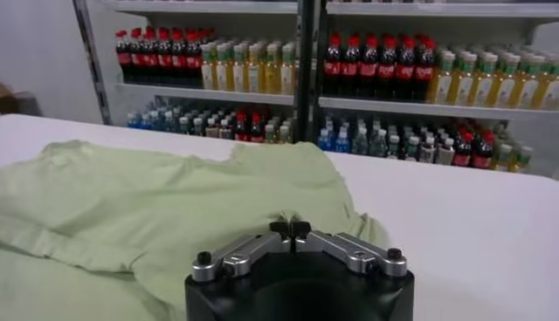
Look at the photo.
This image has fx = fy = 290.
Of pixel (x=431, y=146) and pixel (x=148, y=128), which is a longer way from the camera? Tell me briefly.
Out of pixel (x=431, y=146) and pixel (x=148, y=128), the one further from the camera is pixel (x=148, y=128).
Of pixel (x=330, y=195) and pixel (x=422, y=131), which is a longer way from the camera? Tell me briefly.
Out of pixel (x=330, y=195) and pixel (x=422, y=131), the one further from the camera is pixel (x=422, y=131).
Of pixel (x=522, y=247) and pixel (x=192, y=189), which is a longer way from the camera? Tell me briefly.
Out of pixel (x=522, y=247) and pixel (x=192, y=189), the one further from the camera is pixel (x=192, y=189).
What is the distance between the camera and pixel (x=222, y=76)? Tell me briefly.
Pixel (x=222, y=76) appears at a camera distance of 1.29 m.
